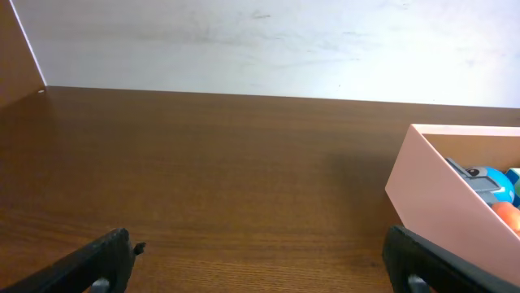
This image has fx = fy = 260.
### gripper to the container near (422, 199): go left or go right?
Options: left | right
right

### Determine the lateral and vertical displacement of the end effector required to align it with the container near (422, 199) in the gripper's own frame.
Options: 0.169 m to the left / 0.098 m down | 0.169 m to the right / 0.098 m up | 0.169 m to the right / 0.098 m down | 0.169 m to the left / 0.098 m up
0.169 m to the right / 0.098 m down

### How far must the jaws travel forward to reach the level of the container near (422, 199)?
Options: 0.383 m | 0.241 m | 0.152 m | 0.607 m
0.152 m

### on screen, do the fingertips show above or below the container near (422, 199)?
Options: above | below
below

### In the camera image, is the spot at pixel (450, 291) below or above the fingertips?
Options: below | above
below

